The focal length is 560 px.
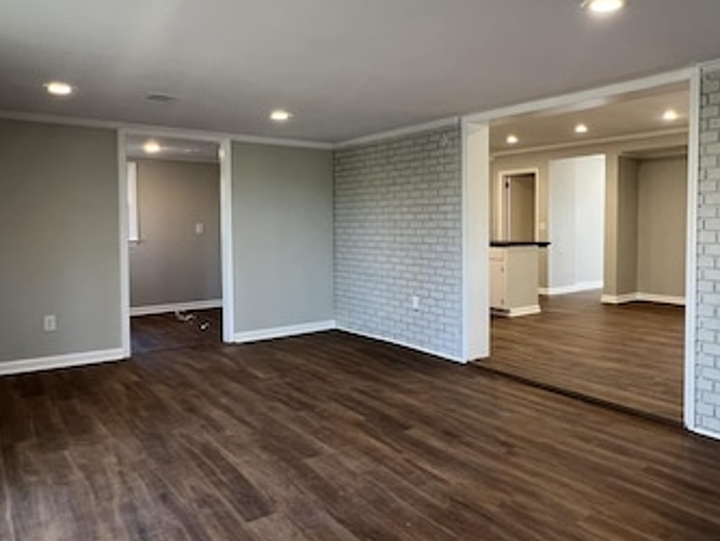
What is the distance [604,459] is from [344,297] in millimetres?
4297

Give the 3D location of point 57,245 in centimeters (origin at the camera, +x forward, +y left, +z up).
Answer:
(565, 275, 25)

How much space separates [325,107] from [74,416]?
9.75ft

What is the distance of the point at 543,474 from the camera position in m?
2.94

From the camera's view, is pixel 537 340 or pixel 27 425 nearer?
pixel 27 425

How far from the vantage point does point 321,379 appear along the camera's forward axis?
496 centimetres

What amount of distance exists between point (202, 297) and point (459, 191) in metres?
5.13

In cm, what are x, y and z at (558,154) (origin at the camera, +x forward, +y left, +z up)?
(887, -334, 192)

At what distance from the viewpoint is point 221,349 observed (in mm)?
6243

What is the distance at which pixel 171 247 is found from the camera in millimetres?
8657

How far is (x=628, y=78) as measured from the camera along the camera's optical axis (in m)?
3.60

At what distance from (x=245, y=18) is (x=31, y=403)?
3433mm

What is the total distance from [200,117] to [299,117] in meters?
0.93

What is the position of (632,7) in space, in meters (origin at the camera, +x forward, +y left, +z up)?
(2.35, -1.24, 1.19)

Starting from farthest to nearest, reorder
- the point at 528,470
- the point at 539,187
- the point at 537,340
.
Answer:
1. the point at 539,187
2. the point at 537,340
3. the point at 528,470

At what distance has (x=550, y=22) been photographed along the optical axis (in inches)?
103

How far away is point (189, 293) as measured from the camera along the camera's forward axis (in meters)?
8.88

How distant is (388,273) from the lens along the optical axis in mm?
6292

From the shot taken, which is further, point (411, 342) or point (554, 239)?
point (554, 239)

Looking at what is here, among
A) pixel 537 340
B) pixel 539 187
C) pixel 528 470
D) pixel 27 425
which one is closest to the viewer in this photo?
pixel 528 470

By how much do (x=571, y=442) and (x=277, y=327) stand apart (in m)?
4.15

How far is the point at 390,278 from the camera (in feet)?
20.6

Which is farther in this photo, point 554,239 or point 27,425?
point 554,239
